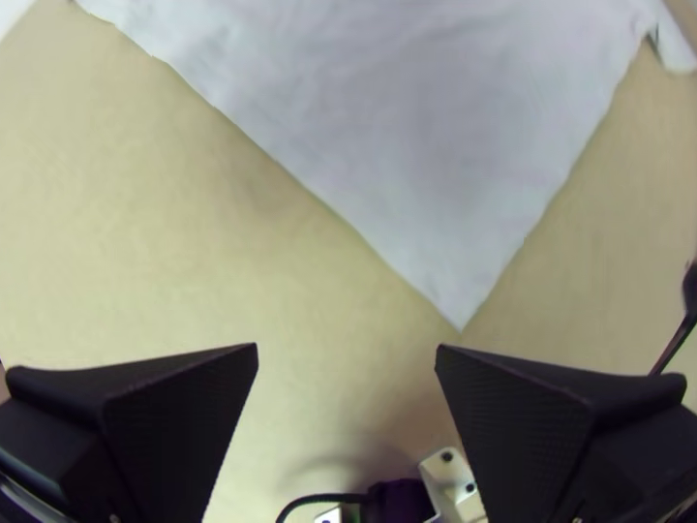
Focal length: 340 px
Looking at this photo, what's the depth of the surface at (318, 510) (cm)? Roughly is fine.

19 centimeters

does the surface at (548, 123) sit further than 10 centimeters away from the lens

Yes

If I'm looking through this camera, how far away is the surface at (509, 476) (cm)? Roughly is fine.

6 centimeters

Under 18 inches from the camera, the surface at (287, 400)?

Yes

